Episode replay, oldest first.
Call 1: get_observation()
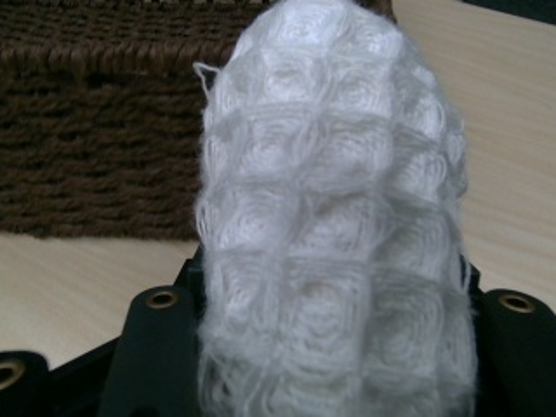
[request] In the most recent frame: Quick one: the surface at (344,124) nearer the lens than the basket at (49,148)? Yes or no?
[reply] yes
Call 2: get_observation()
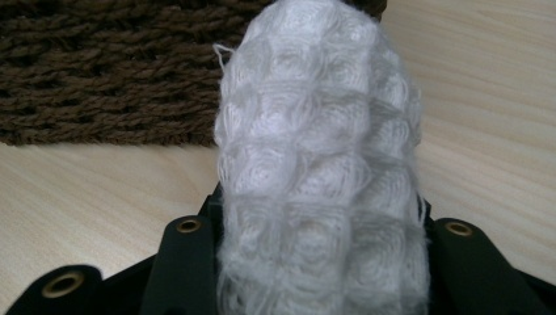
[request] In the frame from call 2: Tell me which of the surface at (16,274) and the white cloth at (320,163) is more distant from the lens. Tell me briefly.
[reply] The surface at (16,274), by depth.
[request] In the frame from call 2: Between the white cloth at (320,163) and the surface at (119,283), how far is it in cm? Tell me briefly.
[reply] 5.3 cm
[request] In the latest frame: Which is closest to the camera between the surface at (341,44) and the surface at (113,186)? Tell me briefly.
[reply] The surface at (341,44) is nearer the lens.
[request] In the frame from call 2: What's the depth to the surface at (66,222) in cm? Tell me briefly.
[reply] Depth: 14.1 cm.
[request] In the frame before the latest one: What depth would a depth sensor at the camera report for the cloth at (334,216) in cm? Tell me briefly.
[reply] That's 6.5 cm.
